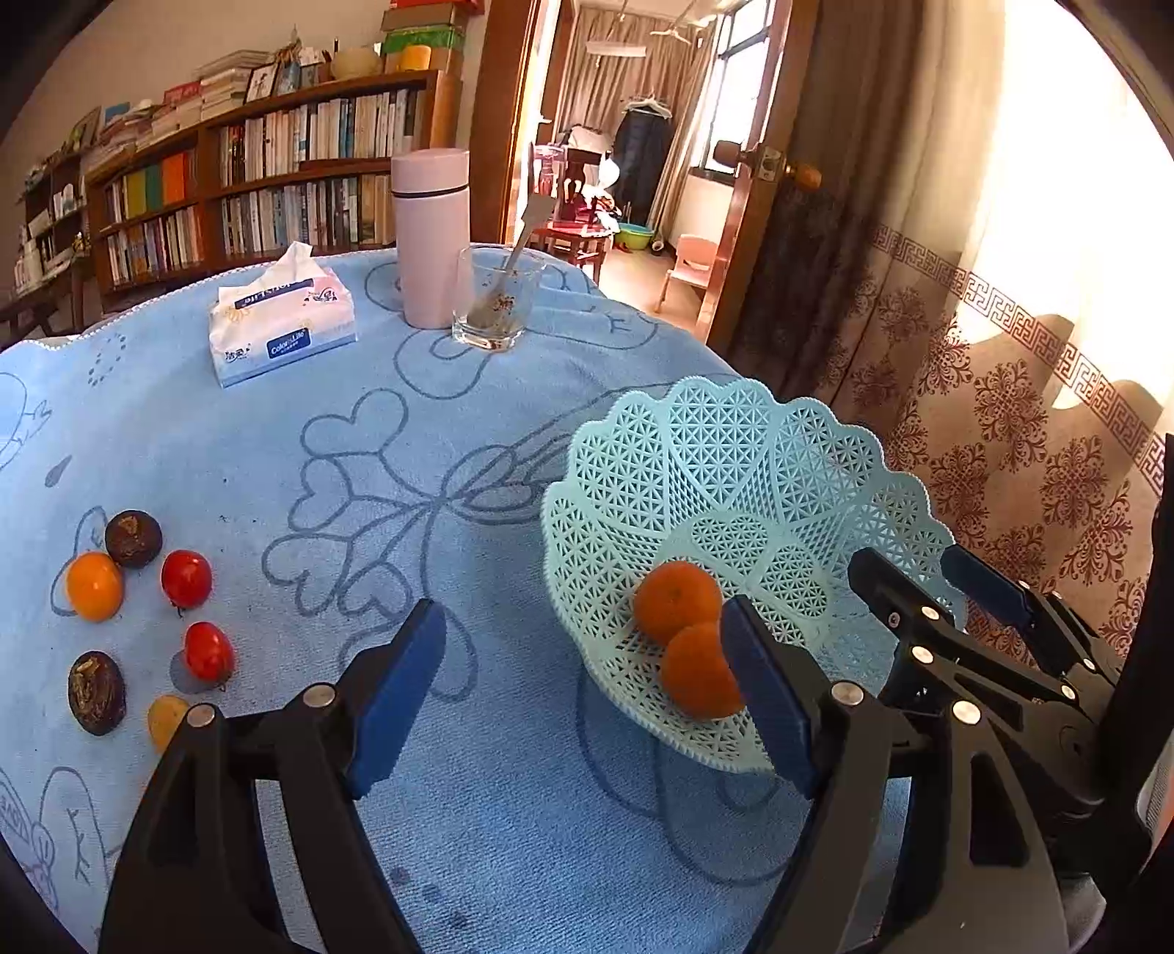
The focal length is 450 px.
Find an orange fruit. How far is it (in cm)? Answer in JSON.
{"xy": [679, 594], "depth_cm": 18.0}
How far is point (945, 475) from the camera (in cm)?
56.7
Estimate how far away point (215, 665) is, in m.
0.13
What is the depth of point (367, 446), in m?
0.25
